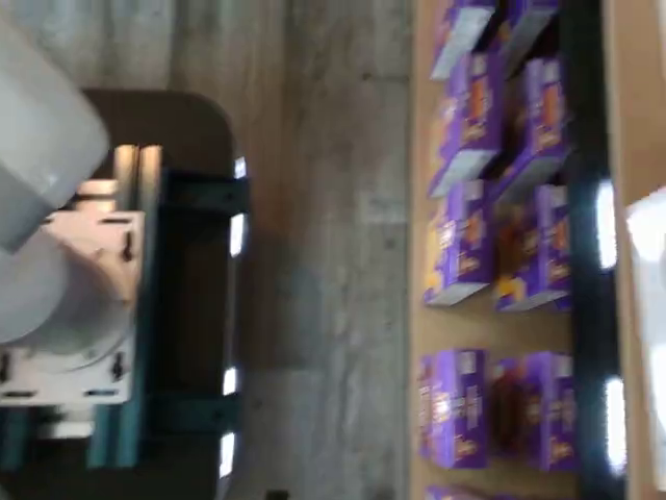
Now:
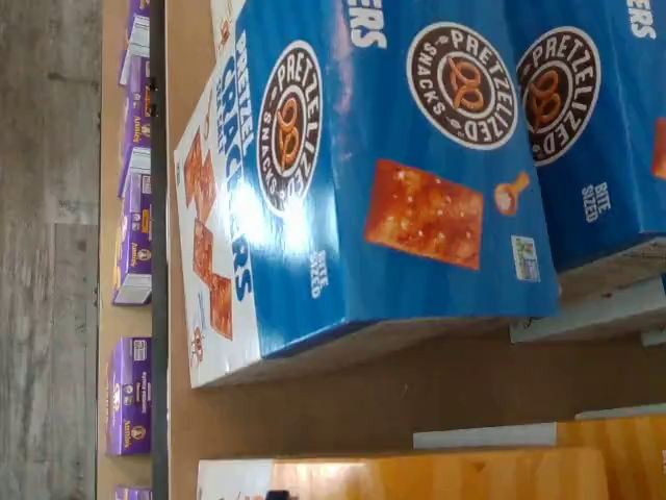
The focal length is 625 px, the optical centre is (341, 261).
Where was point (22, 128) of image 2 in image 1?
[338, 131]
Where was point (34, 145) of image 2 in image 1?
[349, 146]
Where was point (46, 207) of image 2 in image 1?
[359, 207]
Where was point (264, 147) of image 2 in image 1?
out of view
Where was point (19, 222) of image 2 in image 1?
[336, 221]
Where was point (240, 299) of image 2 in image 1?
out of view
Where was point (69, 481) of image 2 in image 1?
[381, 475]
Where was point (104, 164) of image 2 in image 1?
[414, 164]
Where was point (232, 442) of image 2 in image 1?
out of view
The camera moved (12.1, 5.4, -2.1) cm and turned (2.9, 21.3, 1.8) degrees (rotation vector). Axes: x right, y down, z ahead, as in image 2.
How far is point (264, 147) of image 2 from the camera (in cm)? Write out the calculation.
In image 1: out of view, so can't triangulate
Estimated depth ≈ 22.7 cm
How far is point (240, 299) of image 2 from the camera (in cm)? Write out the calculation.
In image 1: out of view, so can't triangulate
Estimated depth ≈ 24.9 cm
